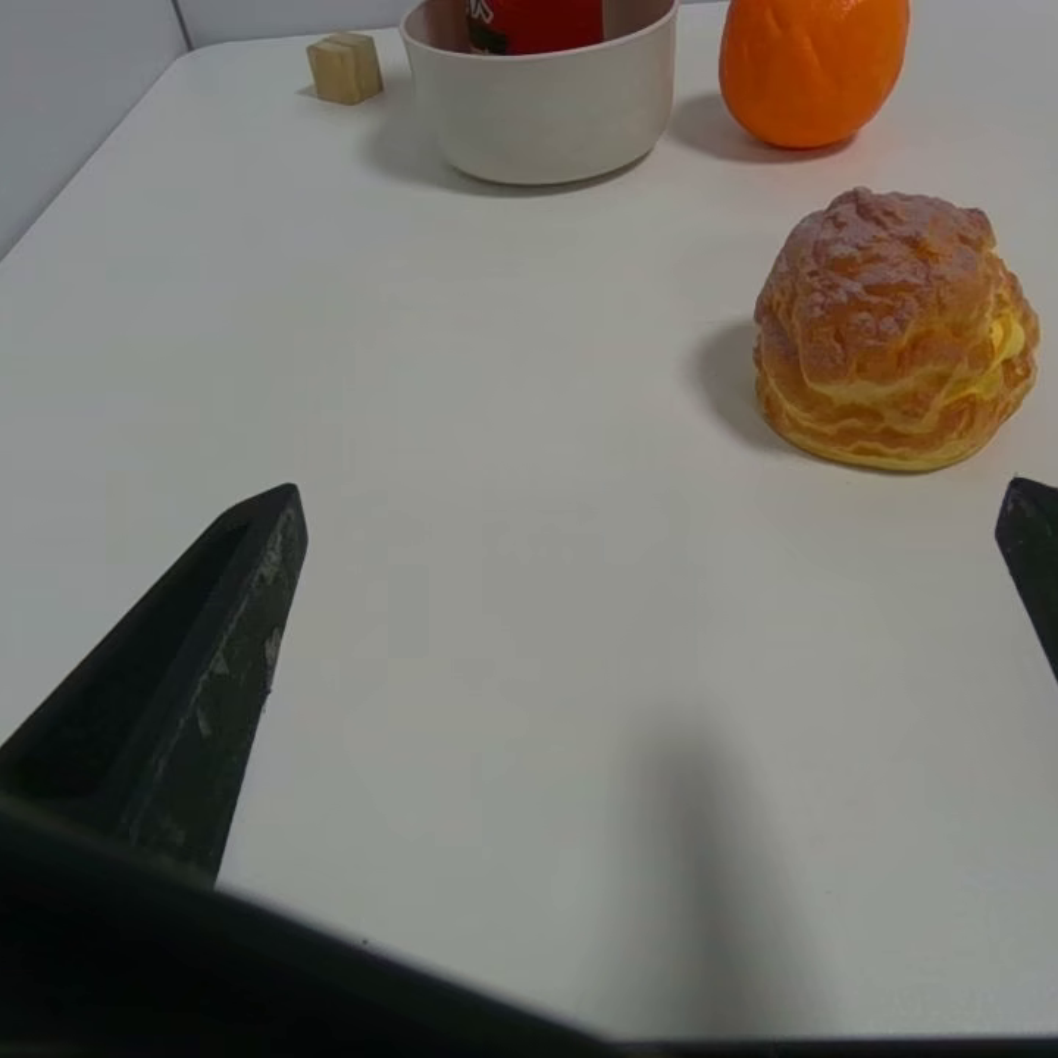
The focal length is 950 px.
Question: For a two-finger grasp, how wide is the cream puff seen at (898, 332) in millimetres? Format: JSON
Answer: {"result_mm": 72}

